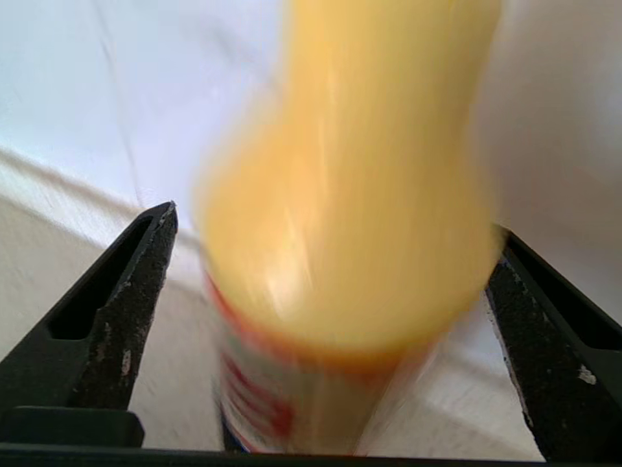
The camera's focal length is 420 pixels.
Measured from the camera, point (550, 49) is 14.9 centimeters away.
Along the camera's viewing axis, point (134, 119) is 25.0 centimeters out.
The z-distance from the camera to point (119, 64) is 23.0 centimeters.
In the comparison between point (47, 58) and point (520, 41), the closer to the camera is point (520, 41).
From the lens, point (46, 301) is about 27.2 centimeters away.
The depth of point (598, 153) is 16.3 centimeters.
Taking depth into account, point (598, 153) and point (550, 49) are 4.4 centimeters apart.
